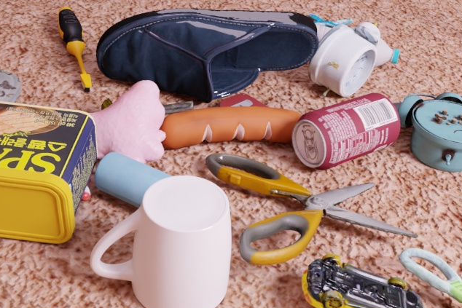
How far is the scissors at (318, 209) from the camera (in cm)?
62.6
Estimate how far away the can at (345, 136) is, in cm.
72.3
